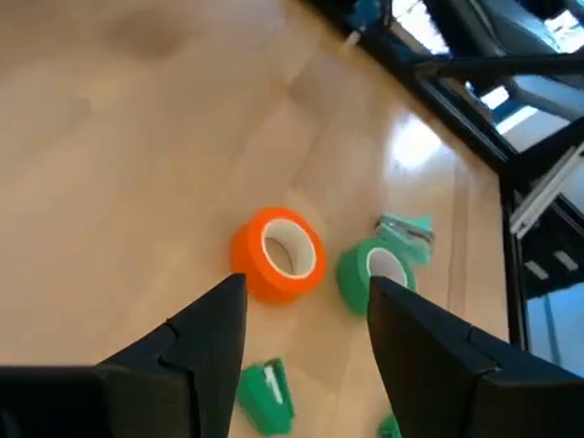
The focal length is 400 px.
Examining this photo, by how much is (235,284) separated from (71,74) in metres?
0.23

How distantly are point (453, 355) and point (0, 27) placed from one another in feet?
1.01

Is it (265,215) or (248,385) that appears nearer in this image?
(248,385)

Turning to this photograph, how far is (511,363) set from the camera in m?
0.06

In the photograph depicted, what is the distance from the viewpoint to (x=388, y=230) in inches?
14.00

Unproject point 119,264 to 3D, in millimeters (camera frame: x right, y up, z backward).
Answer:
(-96, -25, -214)

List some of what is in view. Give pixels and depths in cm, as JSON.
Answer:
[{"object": "orange tape", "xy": [280, 253], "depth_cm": 27.9}]

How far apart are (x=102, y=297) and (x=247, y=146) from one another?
16.6 centimetres

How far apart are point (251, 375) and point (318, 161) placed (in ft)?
0.68

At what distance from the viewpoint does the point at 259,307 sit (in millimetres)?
255

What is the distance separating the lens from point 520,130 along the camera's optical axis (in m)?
0.63

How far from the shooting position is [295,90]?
15.56 inches

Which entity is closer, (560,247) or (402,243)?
(402,243)

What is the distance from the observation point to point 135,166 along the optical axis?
249mm

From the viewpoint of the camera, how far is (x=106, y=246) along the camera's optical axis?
214 mm

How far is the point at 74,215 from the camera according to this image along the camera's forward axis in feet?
0.69

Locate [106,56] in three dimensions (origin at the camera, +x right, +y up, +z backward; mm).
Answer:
(-135, 118, -277)

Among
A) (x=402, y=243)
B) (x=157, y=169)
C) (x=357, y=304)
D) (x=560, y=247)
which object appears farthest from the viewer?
(x=560, y=247)
